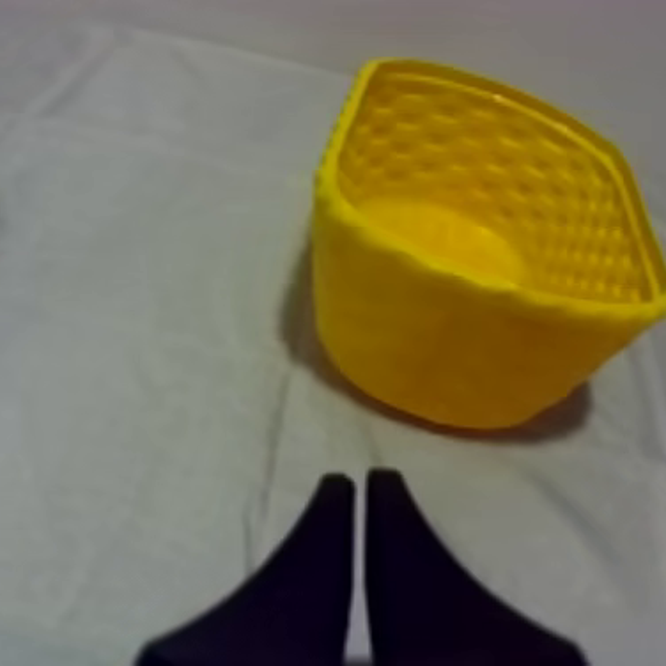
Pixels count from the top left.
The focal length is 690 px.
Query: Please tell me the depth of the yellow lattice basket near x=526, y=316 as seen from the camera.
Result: approx. 283mm
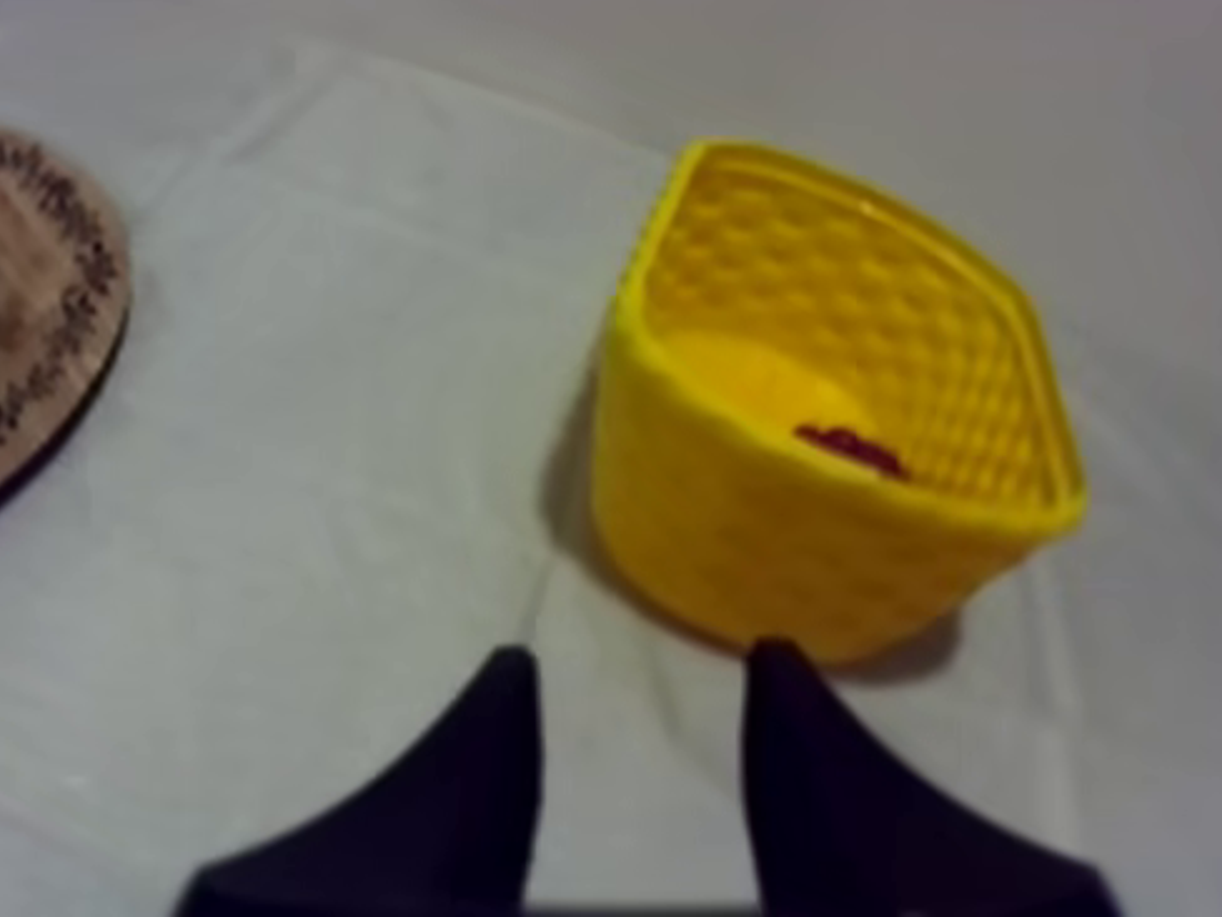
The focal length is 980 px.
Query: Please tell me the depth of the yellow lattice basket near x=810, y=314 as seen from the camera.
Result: approx. 491mm
